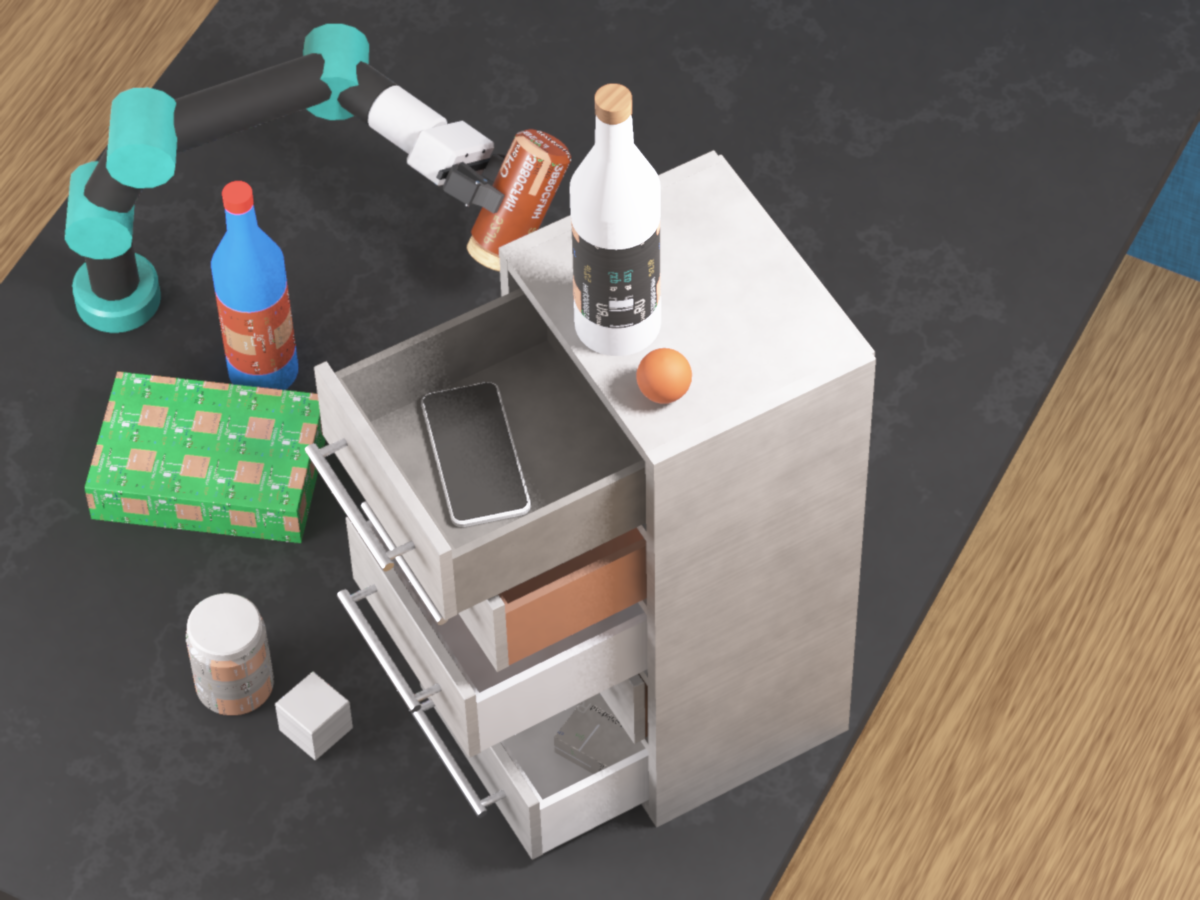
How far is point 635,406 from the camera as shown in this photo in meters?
3.23

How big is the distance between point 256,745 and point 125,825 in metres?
0.16

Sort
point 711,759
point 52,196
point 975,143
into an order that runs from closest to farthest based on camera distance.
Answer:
point 711,759
point 975,143
point 52,196

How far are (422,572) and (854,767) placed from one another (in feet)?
4.45

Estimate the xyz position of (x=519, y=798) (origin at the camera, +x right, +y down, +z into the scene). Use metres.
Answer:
(-0.078, 0.338, 3.599)

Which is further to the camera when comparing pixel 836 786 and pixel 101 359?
pixel 836 786

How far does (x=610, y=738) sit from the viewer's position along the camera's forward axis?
3704 mm

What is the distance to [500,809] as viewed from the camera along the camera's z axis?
3.69 m

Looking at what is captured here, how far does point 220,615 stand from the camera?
371.6cm

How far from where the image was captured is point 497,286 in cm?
410.4

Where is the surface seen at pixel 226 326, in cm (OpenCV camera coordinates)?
(-39.7, -13.1, 393.8)

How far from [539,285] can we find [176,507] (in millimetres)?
726

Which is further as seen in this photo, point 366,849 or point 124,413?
point 124,413

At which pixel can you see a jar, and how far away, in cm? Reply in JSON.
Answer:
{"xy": [522, 192], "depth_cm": 392.7}

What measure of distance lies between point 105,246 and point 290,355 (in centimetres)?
22.9

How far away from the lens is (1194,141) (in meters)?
4.71

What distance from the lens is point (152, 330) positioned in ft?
13.37

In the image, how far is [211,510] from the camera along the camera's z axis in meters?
3.88
